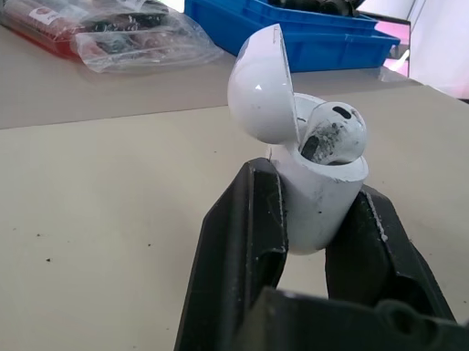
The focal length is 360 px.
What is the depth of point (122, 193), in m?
0.221
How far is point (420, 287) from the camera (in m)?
0.062
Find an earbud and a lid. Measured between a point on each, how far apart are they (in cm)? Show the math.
Earbud: at (336, 137), depth ~ 6.9 cm
Lid: at (260, 96), depth ~ 6.5 cm
Gap across the image ~ 1.6 cm
Depth gap = 6.9 - 6.5 = 0.4 cm
Straight-line distance = sqrt(gap across the image**2 + depth gap**2) = sqrt(1.6**2 + 0.4**2) = 1.6 cm
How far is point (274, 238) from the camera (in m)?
0.063
